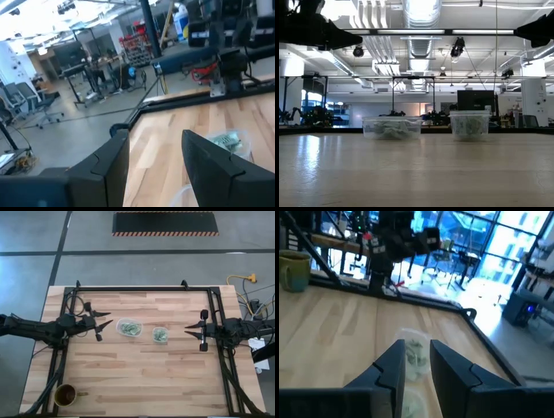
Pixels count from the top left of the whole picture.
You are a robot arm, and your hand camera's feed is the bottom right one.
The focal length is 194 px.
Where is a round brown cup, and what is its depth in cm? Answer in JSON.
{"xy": [295, 268], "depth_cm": 55.5}
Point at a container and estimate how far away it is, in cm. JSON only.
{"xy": [416, 357], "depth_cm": 42.3}
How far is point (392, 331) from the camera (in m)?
0.56
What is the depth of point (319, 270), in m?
0.78
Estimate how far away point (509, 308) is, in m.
3.45
